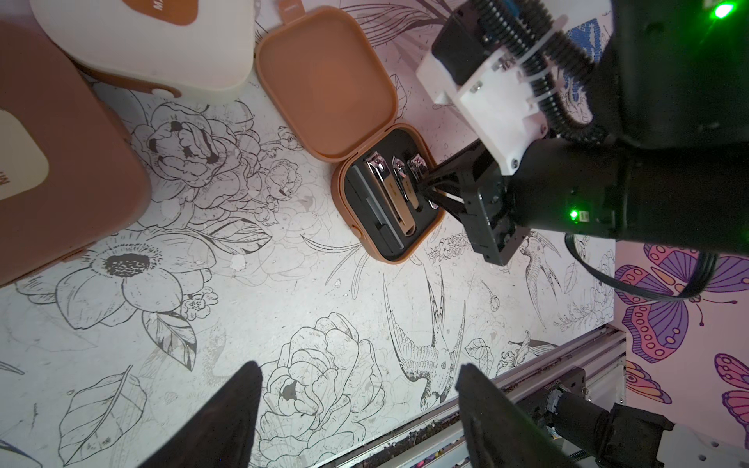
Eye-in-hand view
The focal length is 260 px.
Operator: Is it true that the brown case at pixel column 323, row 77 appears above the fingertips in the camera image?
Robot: yes
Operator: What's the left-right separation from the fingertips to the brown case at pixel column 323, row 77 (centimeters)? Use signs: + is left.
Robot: +3.3
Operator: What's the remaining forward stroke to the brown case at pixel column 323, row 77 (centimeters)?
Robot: 20.2
